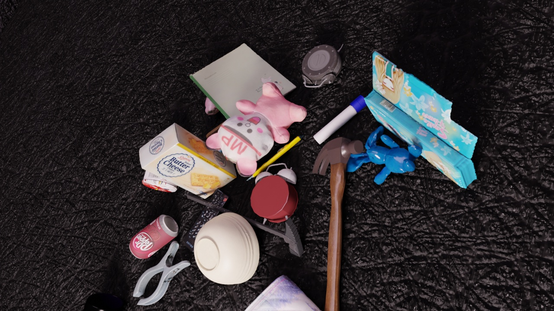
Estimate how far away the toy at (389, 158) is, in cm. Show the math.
Edges: (365, 142), (414, 170)
True size: about 10.4 cm
Apparent size = sqrt((414 - 365)^2 + (170 - 142)^2) = 56 px
Focal length: about 400 px
Distance from the camera = focal length * true size / apparent size = 400 * 10.4 / 56 = 74.3 cm
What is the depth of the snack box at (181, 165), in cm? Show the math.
Edges: (150, 140), (222, 186)
True size: about 19.2 cm
Apparent size = sqrt((222 - 150)^2 + (186 - 140)^2) = 85 px
Distance from the camera = focal length * true size / apparent size = 400 * 19.2 / 85 = 90.4 cm
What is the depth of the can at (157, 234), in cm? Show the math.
Edges: (132, 253), (175, 221)
True size: about 13.1 cm
Apparent size = sqrt((175 - 132)^2 + (253 - 221)^2) = 54 px
Distance from the camera = focal length * true size / apparent size = 400 * 13.1 / 54 = 97.0 cm
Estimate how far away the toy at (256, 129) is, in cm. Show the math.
Edges: (298, 105), (240, 175)
True size: about 20.2 cm
Apparent size = sqrt((298 - 240)^2 + (175 - 105)^2) = 91 px
Distance from the camera = focal length * true size / apparent size = 400 * 20.2 / 91 = 88.8 cm
